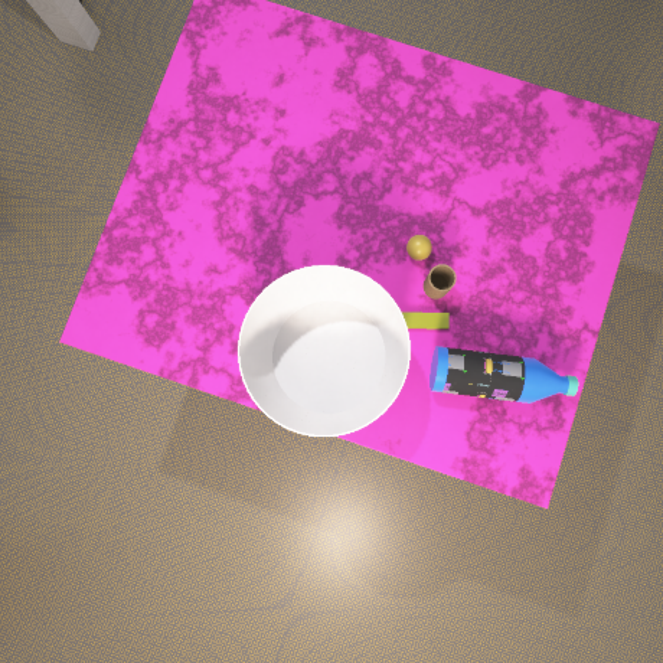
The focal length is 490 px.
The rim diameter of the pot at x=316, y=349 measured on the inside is 0.224 m.
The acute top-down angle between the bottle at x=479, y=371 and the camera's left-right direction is 7°.
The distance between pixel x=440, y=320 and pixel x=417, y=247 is 0.120 m.
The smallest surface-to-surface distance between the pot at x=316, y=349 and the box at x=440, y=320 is 0.024 m.
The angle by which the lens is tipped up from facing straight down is 8°.
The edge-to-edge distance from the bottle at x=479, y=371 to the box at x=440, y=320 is 0.035 m.
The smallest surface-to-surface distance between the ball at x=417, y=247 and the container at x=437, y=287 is 0.024 m.
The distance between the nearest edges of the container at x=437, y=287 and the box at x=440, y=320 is 0.023 m.
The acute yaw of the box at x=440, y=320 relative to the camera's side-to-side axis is 1°.
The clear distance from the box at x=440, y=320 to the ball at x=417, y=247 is 0.082 m.
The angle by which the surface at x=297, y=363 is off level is 0°.
